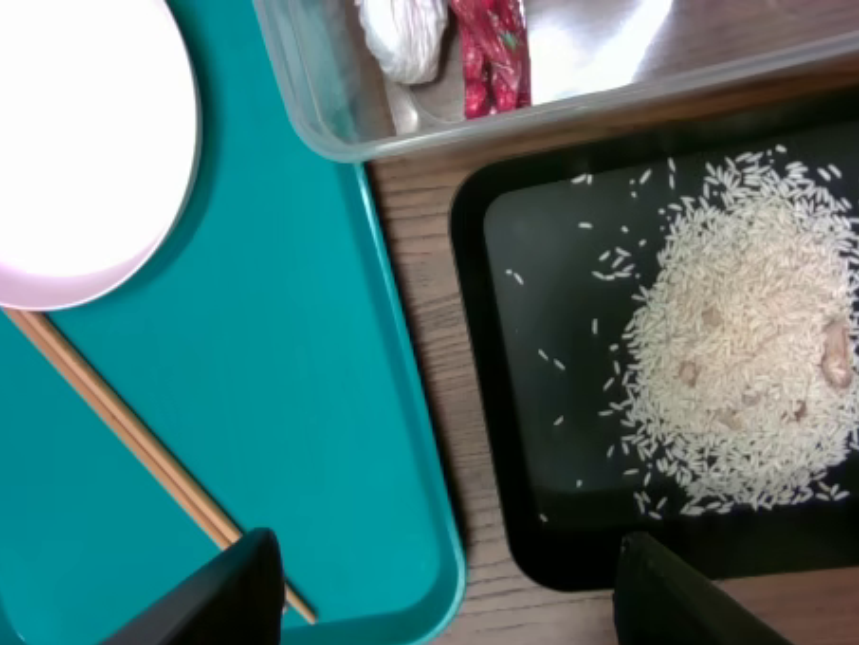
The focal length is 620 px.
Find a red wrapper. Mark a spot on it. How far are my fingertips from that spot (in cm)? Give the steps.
Where the fingertips would meet: pixel (444, 564), depth ≈ 9.5 cm
Red wrapper: pixel (495, 55), depth ≈ 25.6 cm
Ahead = object depth - fingertip depth = 25.6 - 9.5 = 16.1 cm
Right of the fingertips ≈ 2.1 cm
Down from the fingertips ≈ -15.3 cm
Distance = sqrt(ahead^2 + right^2 + down^2) = sqrt(16.1^2 + 2.1^2 + (-15.3)^2) = 22.3 cm
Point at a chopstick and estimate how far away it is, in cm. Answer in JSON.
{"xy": [116, 414], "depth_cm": 32.6}
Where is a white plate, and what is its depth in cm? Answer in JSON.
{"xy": [23, 97], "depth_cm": 30.7}
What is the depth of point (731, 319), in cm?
26.9
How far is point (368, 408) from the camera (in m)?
0.309
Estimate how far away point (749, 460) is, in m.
0.282
